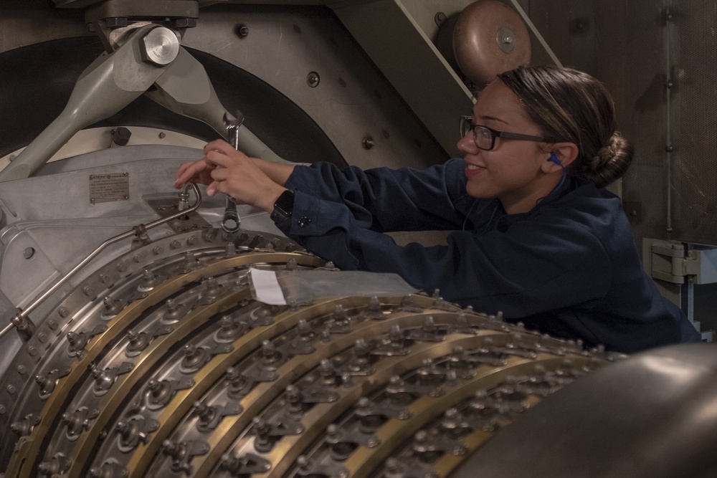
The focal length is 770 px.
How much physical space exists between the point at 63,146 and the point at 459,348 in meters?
0.90

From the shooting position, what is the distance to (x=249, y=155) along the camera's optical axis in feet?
4.94

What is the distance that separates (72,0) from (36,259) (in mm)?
466

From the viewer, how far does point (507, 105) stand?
1284 mm

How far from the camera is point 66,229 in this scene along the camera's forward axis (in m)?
1.15

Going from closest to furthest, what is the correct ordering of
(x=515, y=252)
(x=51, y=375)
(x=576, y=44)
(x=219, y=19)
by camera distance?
(x=51, y=375) < (x=515, y=252) < (x=219, y=19) < (x=576, y=44)

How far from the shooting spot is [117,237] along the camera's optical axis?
1.13 m

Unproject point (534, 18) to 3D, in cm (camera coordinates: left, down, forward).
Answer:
(-46, -58, 202)

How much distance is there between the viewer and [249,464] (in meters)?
0.73

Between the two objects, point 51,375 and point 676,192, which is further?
point 676,192

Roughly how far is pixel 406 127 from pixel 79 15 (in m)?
0.80

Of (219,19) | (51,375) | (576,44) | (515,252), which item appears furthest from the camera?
(576,44)

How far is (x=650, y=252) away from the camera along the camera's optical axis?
1.85 meters

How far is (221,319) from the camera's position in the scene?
3.04ft

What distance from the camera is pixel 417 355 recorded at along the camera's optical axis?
0.78m

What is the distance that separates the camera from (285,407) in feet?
2.52

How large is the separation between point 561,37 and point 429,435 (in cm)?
154

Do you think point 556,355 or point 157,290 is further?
point 157,290

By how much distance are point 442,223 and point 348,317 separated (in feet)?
2.29

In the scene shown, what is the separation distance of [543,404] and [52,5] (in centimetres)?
121

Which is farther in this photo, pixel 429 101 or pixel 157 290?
pixel 429 101

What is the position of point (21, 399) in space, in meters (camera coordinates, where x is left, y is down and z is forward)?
(0.45, 0.21, 1.02)

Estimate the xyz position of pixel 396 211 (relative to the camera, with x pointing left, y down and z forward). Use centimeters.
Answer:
(-7, -5, 149)
